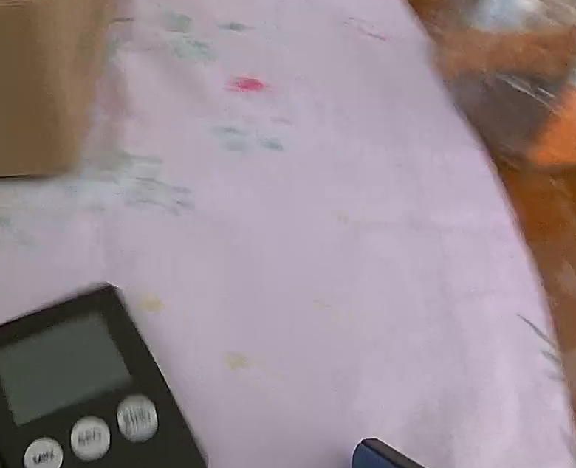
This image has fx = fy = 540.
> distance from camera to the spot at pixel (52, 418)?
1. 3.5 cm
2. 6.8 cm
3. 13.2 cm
3
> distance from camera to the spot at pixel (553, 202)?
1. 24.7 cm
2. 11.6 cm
1
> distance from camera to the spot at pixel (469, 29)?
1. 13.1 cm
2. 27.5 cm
2
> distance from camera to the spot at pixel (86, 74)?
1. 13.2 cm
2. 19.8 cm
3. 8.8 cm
2
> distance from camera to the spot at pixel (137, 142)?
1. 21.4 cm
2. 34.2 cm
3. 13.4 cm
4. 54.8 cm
1
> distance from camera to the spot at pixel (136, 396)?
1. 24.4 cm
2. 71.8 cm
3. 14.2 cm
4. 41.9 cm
3
